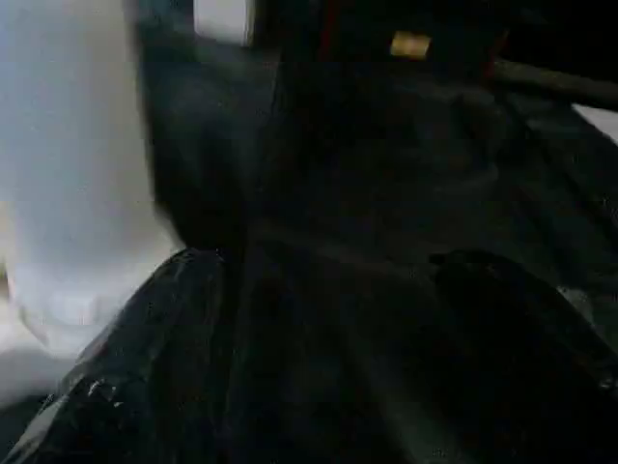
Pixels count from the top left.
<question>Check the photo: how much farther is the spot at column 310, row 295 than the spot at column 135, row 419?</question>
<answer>16.2 cm more distance.</answer>
